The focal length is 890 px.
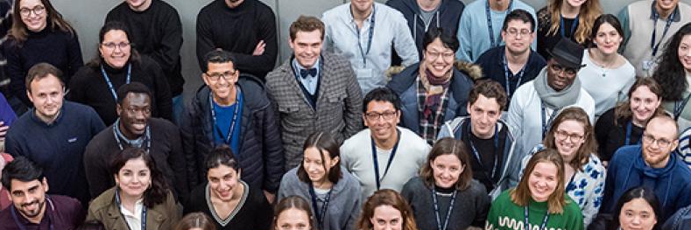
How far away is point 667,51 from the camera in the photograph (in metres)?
4.75

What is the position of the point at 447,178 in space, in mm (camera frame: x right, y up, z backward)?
(450, -284, -3939)

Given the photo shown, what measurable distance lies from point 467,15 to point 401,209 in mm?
1920

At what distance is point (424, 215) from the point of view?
13.3ft

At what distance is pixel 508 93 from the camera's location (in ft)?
16.1

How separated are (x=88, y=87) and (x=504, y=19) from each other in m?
2.31

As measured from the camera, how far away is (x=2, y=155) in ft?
14.0

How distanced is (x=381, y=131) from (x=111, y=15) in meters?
1.94

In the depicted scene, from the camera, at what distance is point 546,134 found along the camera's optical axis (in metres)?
4.37

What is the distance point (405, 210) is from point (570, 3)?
213 centimetres

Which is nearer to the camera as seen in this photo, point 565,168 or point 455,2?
point 565,168

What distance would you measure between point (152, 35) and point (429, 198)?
83.2 inches

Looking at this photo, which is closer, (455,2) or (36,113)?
(36,113)

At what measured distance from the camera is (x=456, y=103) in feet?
15.4

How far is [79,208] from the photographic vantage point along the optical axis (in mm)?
4008

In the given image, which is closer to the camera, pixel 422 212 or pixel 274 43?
pixel 422 212

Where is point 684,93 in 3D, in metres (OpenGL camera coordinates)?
(1.79, 0.11, -4.70)

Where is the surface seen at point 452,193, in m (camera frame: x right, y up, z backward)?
(0.48, -0.36, -4.01)

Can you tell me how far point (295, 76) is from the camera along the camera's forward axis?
4.66 meters

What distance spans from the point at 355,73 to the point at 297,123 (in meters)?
0.54

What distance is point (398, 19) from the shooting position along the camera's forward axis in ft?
16.9
